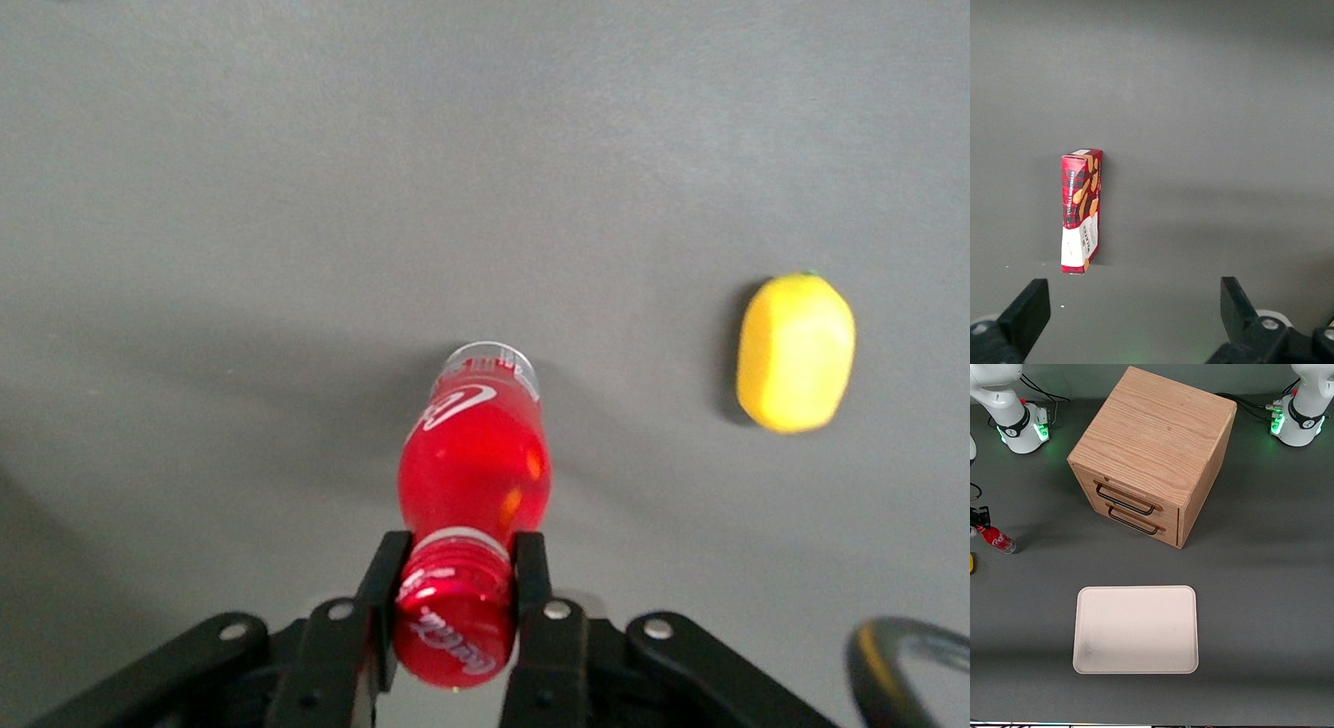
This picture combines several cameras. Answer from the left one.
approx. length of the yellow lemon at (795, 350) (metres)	0.081
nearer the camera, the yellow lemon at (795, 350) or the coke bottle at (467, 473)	coke bottle
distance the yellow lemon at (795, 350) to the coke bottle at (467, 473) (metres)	0.198
